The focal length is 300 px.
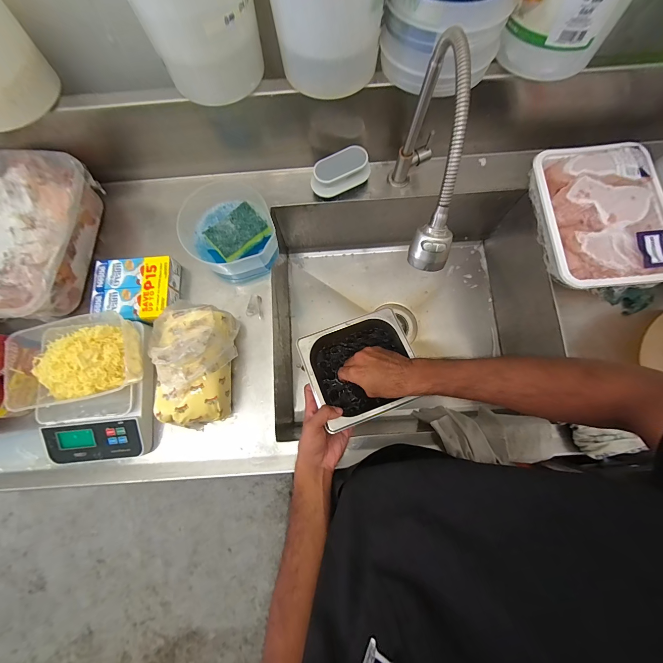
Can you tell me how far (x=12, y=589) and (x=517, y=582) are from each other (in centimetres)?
180.4

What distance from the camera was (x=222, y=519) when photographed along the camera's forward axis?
123.8cm

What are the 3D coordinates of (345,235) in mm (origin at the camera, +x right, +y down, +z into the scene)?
(31, -224, 703)

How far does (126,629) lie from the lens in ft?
3.72

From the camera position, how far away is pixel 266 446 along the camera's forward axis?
50.2 cm

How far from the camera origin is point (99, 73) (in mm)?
494

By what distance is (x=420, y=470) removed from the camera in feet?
1.12

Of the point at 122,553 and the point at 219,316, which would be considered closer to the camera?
the point at 219,316

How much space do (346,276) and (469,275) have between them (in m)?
0.30

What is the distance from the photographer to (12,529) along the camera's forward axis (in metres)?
1.17

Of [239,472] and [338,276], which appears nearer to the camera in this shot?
[239,472]

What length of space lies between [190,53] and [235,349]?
405 millimetres

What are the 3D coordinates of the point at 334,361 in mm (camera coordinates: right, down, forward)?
(5, 52, 527)

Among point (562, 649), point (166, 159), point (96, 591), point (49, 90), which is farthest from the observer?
point (96, 591)

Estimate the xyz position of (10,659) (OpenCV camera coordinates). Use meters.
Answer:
(-1.160, 1.182, 1.089)

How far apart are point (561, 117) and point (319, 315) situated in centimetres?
59.9

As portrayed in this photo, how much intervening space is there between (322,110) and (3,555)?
186.5 centimetres

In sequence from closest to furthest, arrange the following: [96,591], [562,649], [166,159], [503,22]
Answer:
[562,649]
[503,22]
[166,159]
[96,591]

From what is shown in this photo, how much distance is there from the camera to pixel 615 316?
525mm

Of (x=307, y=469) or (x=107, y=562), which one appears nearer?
(x=307, y=469)

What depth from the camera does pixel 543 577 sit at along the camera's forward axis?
0.666 feet

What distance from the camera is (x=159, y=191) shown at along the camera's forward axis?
0.62 metres

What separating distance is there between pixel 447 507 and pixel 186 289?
1.750 feet
